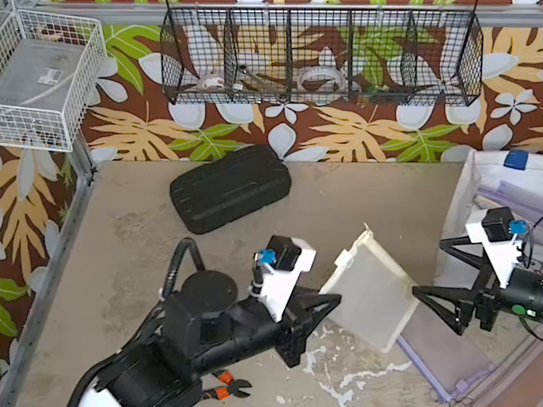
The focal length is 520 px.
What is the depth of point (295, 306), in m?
0.601
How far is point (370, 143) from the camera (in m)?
1.221
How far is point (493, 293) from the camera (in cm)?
59.7
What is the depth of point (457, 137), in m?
1.209
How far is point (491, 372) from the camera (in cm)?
91.1
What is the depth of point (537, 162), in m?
0.943
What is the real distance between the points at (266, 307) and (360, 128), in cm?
68.3
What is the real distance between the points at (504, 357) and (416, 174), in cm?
46.9
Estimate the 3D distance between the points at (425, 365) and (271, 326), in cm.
43.5
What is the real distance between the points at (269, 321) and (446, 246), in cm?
28.4
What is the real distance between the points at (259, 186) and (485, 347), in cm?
55.1
